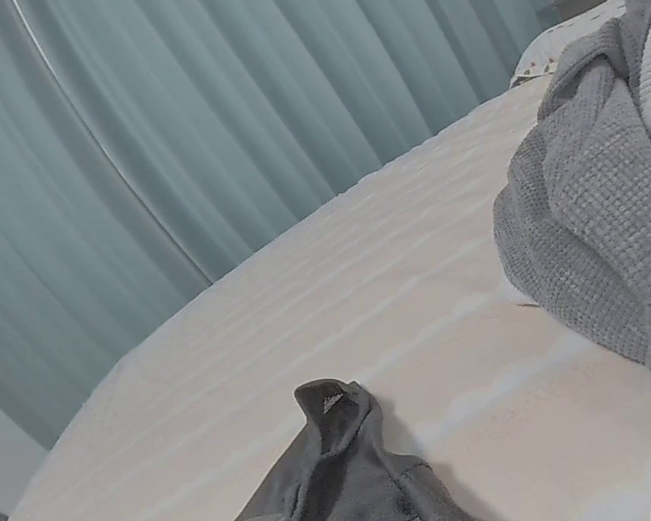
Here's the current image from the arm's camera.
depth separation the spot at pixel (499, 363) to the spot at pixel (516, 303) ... 28 millimetres
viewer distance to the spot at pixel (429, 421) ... 168 millimetres
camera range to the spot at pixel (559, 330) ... 158 millimetres
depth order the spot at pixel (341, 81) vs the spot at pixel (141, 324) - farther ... the spot at pixel (141, 324)
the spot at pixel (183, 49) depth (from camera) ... 1317 millimetres
